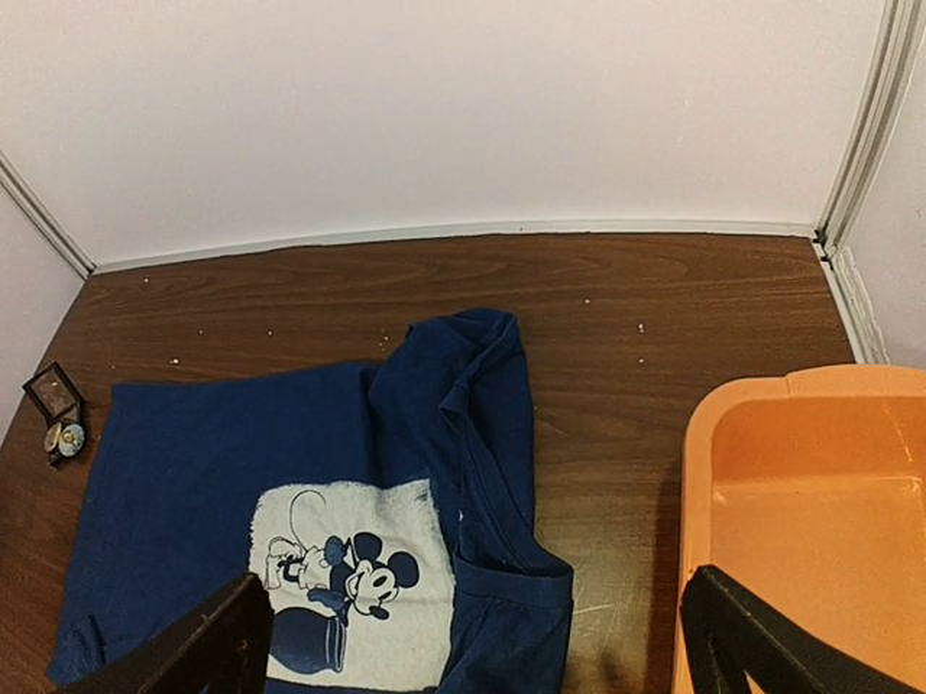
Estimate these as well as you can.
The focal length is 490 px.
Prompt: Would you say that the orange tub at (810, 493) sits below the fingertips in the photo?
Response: No.

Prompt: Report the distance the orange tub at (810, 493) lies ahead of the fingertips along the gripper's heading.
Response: Ignoring sideways offset, the orange tub at (810, 493) is ahead of the fingertips along the gripper's pointing direction by 17.4 centimetres.

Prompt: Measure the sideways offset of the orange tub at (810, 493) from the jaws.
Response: The lateral move that lines the hand up with the orange tub at (810, 493) is 26.5 centimetres to the right.

